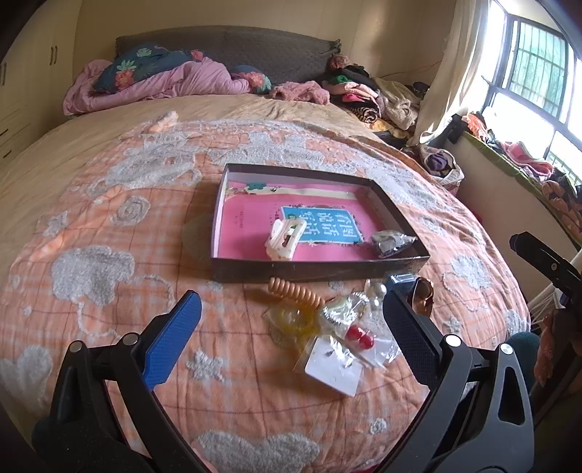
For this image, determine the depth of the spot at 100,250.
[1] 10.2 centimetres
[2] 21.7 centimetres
2
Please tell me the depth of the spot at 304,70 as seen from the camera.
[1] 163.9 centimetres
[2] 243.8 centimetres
1
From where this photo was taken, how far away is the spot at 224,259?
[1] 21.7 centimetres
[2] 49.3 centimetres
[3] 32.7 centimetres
1
